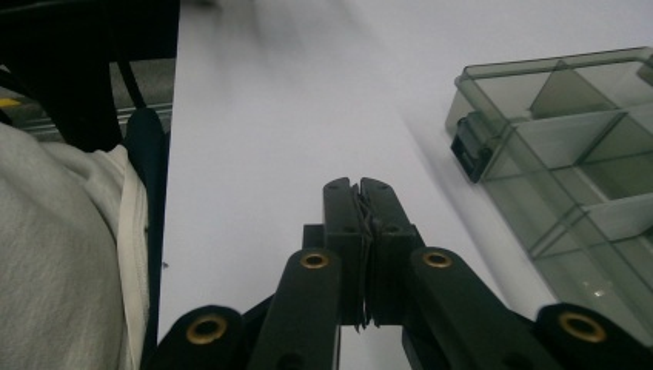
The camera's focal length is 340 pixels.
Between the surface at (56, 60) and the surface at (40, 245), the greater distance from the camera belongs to the surface at (56, 60).
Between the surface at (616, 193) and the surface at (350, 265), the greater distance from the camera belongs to the surface at (616, 193).
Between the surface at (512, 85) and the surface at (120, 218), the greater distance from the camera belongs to the surface at (120, 218).
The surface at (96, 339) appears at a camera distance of 17.3 cm.
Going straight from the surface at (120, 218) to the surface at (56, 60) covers 19.6 cm.
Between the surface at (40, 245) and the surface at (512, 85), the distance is 27.1 cm.
